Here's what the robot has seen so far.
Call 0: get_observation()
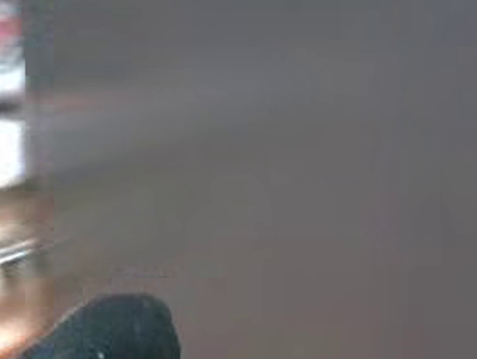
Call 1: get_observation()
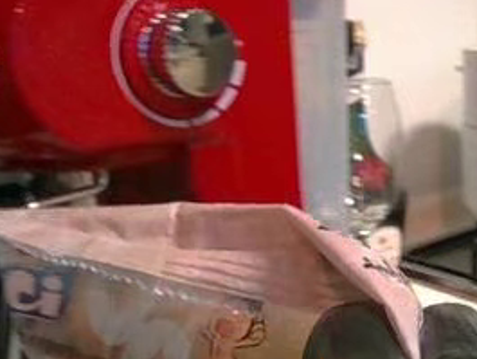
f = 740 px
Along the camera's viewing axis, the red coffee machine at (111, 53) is 37 cm out.
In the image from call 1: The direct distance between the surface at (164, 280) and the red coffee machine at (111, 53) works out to 25 cm.
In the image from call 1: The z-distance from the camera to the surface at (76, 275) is 15 cm.
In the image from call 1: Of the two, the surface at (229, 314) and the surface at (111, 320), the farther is the surface at (111, 320).
